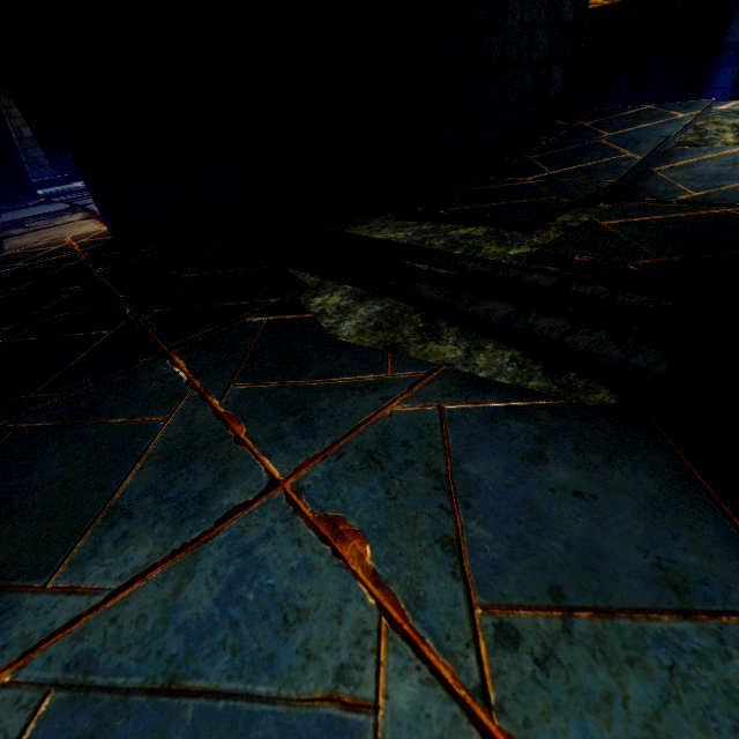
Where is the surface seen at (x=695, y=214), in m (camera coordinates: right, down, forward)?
(1.69, -0.80, 1.91)

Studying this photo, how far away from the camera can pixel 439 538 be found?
33.6 inches

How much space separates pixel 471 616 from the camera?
72cm

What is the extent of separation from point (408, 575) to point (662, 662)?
1.48 ft

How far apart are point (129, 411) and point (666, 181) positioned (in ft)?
12.4

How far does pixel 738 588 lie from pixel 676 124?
429 cm

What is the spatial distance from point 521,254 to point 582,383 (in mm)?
963

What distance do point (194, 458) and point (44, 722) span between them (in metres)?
0.61

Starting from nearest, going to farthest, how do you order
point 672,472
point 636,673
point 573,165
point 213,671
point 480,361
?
point 636,673 < point 213,671 < point 672,472 < point 480,361 < point 573,165

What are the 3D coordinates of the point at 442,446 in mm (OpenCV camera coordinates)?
(214, 224, 1079)

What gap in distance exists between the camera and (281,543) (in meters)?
0.91

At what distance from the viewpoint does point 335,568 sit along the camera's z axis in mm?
840

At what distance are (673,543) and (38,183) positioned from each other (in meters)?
19.0

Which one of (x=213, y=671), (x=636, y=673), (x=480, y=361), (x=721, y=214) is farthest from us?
(x=721, y=214)

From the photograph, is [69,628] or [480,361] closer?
[69,628]

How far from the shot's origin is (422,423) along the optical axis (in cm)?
117

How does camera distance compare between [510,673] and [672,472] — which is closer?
[510,673]

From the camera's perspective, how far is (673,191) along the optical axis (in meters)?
2.66

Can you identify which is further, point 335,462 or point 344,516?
point 335,462

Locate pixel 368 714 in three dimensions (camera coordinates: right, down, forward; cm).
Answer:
(0, 59, 63)

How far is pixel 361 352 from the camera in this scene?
1.55 m

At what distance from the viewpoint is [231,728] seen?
64cm

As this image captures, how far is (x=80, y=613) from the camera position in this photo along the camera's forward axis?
82 cm
